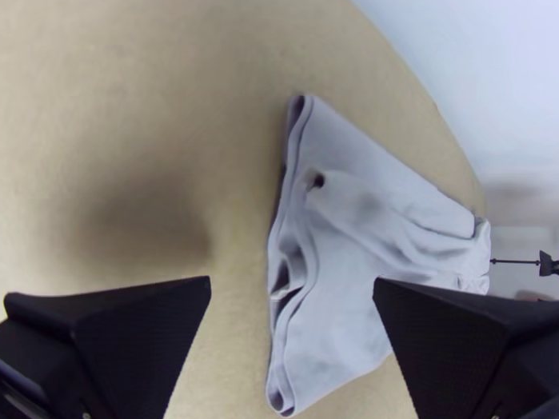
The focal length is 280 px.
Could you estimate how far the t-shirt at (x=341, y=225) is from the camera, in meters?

0.189 m.

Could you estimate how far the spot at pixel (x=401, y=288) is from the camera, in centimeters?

8.4 cm.

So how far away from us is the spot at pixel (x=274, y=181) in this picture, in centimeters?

16.2 cm.

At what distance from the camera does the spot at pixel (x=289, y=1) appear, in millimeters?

169 mm.

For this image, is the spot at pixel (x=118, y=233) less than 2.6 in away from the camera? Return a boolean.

False

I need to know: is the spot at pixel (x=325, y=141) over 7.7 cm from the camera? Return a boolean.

True

